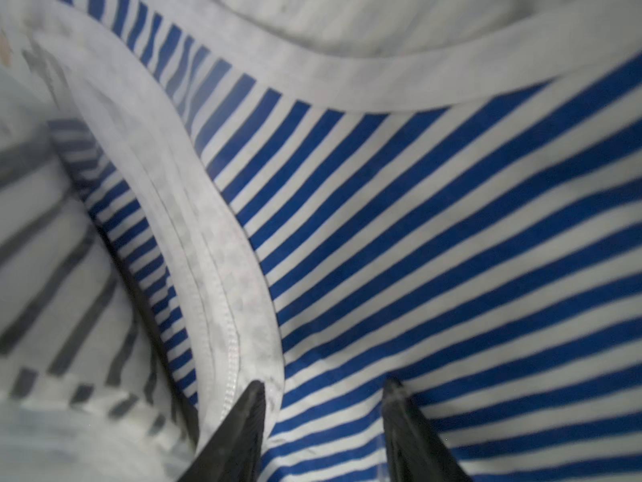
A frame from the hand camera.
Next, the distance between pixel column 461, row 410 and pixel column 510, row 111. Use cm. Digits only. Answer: 8.4
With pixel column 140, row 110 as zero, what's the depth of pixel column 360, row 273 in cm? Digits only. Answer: -2.5
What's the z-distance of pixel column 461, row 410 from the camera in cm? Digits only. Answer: 8.7
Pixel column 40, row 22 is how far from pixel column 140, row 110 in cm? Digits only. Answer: 8.3
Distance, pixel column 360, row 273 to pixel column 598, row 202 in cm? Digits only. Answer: 6.3
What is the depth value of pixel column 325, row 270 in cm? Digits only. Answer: 10.1
